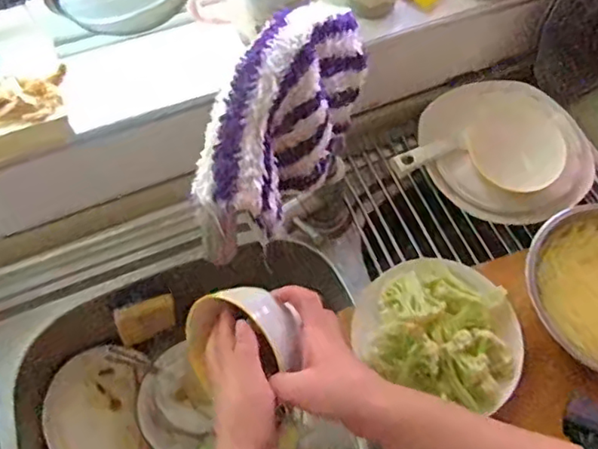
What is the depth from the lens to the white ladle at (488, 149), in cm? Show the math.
Edge pixels: (391, 161), (566, 149)
Actual size parallel to the image plane ≈ 21.4 cm
Size in pixels = √((566 - 391)² + (161 - 149)²) = 175 px
Focal length ≈ 600 px
Distance = focal length × actual size / size in pixels = 600 × 21.4 / 175 = 73.4 cm
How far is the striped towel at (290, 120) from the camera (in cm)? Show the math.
Edge pixels: (329, 4), (263, 235)
Actual size parallel to the image plane ≈ 17.6 cm
Size in pixels = √((329 - 263)² + (235 - 4)²) = 240 px
Distance = focal length × actual size / size in pixels = 600 × 17.6 / 240 = 44.0 cm
